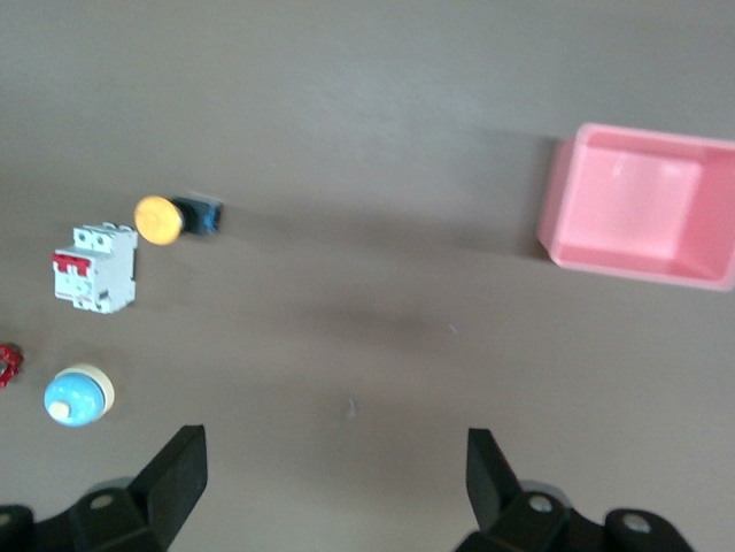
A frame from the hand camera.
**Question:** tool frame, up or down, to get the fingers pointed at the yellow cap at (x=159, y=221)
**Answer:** It's up in the gripper's frame.

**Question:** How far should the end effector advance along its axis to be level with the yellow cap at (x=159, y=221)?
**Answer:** 0.208 m forward.

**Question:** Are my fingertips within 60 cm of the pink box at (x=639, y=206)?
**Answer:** yes

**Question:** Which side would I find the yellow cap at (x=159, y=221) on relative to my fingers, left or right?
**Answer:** I'm going with left.

